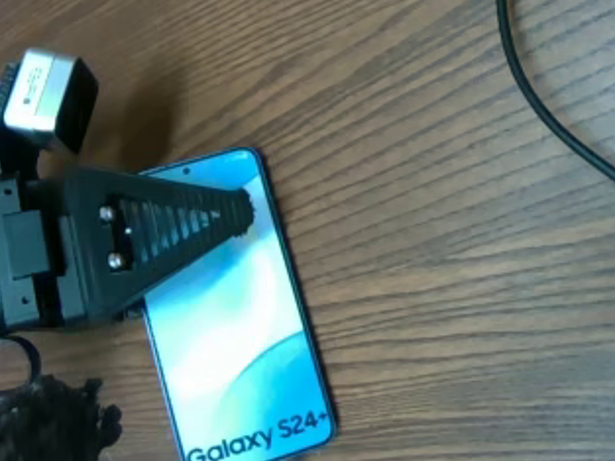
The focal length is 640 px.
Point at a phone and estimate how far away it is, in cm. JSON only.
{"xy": [226, 320], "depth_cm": 32.8}
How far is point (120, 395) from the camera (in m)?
0.395
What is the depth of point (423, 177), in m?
0.304
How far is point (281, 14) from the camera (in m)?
0.337
